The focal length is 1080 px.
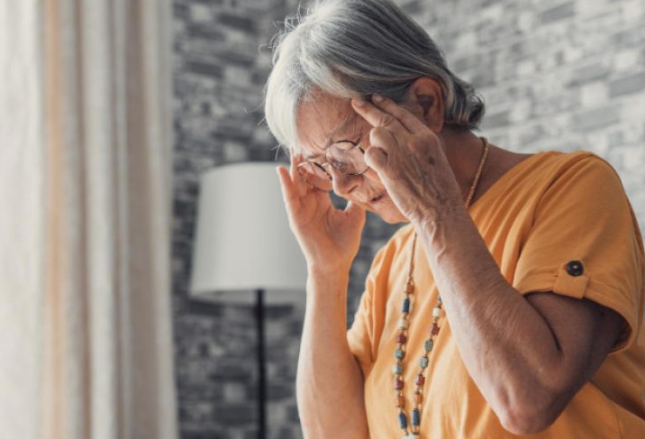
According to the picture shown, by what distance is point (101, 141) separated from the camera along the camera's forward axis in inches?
125

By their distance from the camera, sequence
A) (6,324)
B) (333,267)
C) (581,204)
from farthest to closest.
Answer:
1. (6,324)
2. (333,267)
3. (581,204)

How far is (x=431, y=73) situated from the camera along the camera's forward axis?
5.07 ft

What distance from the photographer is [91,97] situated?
10.5 ft

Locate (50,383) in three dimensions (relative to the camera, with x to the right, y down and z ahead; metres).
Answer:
(-0.78, 0.47, 3.07)

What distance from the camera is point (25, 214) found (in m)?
3.09

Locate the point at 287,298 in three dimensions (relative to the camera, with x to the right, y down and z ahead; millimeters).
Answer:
(-111, 254, 3461)

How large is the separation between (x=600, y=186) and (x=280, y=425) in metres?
2.43

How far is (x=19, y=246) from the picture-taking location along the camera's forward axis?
10.0 feet

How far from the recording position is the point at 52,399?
3.06m

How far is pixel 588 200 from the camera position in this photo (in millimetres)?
1412

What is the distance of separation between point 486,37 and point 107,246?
1293mm

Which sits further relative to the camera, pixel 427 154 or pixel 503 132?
pixel 503 132

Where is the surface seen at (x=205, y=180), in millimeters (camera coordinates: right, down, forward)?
(-364, -121, 3358)

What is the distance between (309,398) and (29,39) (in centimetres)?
179

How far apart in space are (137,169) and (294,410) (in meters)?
0.98

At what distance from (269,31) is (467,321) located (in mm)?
2651

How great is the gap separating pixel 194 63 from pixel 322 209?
1924 mm

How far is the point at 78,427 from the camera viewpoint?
303cm

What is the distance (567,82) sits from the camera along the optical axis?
9.92ft

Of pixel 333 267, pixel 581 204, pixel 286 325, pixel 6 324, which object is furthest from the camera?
pixel 286 325

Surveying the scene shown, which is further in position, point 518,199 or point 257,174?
point 257,174

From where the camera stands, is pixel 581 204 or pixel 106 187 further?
pixel 106 187
